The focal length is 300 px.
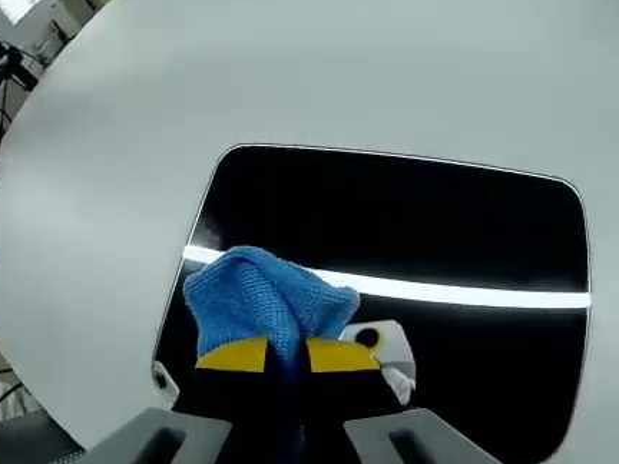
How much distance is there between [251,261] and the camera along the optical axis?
11.0 centimetres

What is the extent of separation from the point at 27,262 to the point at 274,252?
0.821 ft

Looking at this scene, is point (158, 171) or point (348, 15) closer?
point (158, 171)

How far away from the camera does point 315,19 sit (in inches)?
8.99

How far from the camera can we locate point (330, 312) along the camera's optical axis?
11.3cm

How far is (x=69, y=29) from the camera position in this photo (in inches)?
106.64

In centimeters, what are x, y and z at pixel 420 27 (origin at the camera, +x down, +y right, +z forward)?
(-17.1, 10.3, 20.5)

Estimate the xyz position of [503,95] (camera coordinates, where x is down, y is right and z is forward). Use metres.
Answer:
(-0.092, 0.144, 0.168)

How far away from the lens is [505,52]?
182mm

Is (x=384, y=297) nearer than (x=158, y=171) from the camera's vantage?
Yes

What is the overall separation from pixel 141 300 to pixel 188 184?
8.2cm

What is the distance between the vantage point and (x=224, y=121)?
0.654ft

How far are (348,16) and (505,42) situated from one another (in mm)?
148

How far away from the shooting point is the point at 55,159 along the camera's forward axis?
0.770 feet

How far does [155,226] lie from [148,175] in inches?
1.80

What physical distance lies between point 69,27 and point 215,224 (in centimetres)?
534.7

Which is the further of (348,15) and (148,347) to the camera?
(348,15)

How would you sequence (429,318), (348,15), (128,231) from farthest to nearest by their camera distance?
(348,15), (128,231), (429,318)

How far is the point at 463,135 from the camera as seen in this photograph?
0.163m

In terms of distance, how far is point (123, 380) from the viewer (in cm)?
14.5

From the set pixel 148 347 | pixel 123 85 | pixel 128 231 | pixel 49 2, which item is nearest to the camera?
pixel 148 347

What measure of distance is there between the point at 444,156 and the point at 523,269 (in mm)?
78

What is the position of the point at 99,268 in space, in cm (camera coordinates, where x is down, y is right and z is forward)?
(2.9, -14.7, 17.5)
